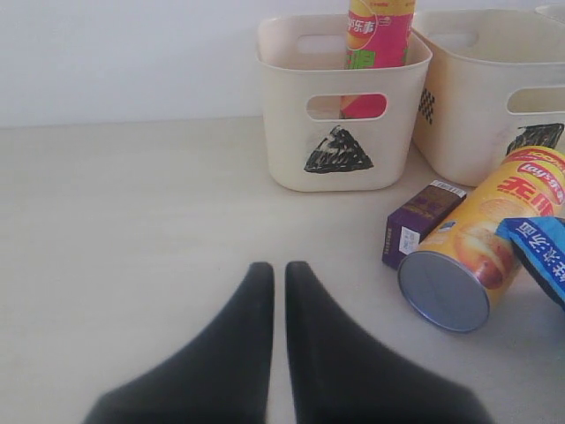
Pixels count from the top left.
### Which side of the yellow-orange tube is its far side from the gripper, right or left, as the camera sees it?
right

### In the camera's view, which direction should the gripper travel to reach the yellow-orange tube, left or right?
right

